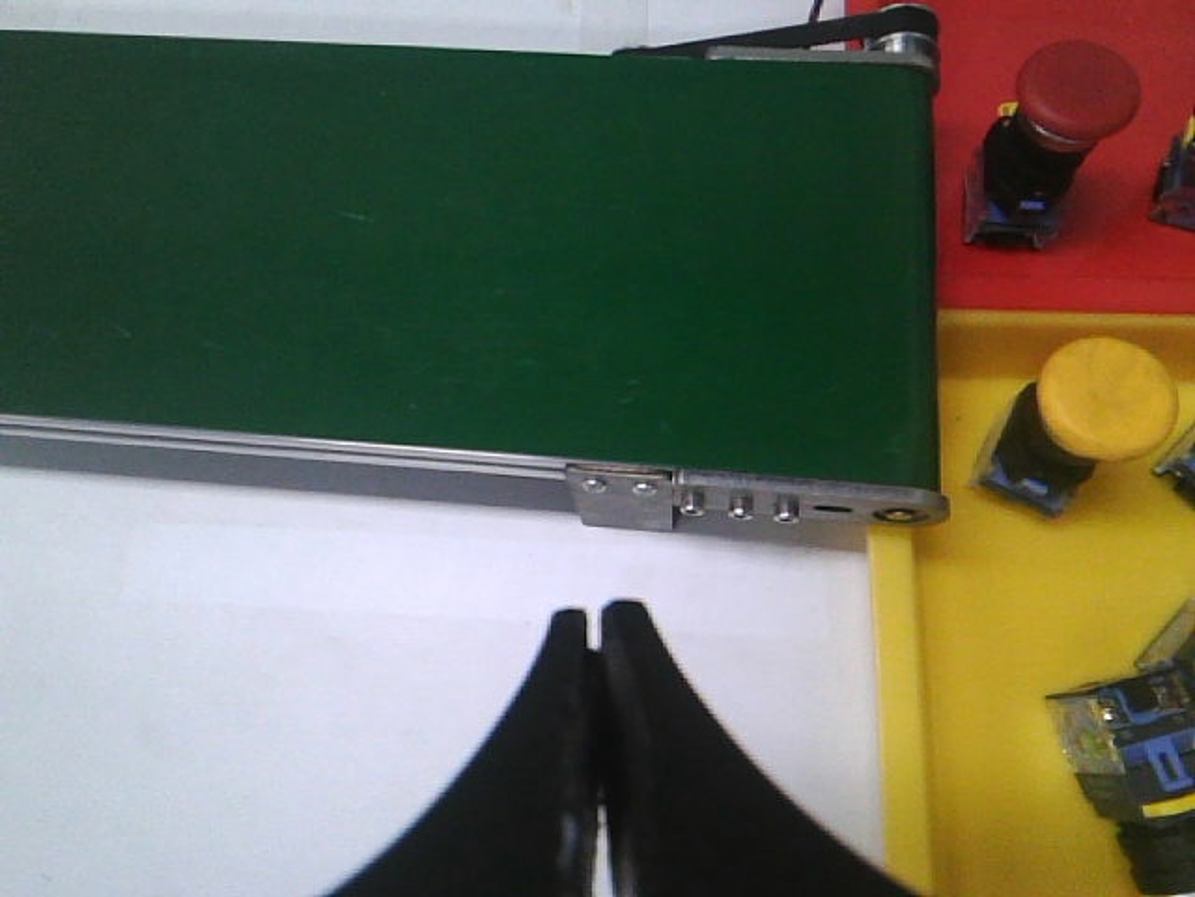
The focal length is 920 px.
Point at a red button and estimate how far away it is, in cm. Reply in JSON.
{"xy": [1076, 85], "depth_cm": 29.8}
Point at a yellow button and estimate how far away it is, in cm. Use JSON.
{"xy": [1106, 393], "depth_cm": 26.5}
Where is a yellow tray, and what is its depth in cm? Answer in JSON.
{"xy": [1018, 606], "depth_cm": 32.1}
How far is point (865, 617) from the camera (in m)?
0.33
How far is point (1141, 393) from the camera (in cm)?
26.5
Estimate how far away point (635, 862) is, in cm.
6.8
